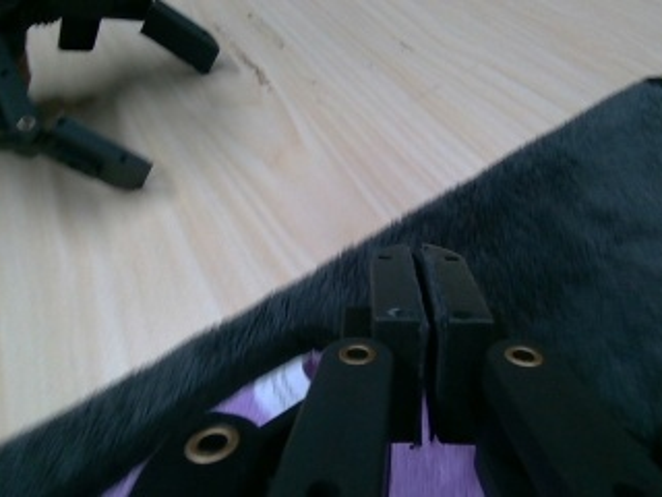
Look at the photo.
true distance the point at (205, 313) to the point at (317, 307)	0.06 m.
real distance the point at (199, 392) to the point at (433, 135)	0.15 m.
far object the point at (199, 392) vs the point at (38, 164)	The point at (38, 164).
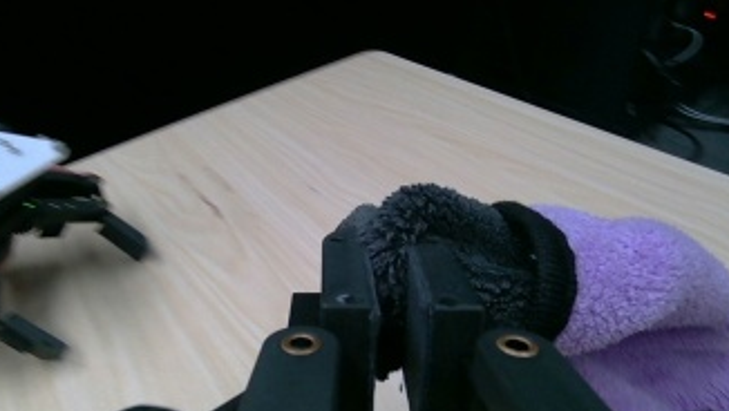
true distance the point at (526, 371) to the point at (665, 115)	2.08 m.
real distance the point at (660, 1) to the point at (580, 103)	0.35 m.
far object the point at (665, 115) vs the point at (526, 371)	The point at (665, 115).
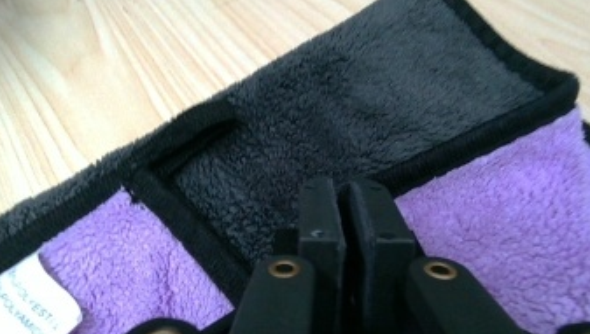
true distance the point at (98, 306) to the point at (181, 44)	0.13 m.
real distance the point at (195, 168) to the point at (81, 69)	0.10 m.
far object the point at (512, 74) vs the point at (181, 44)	The point at (181, 44).
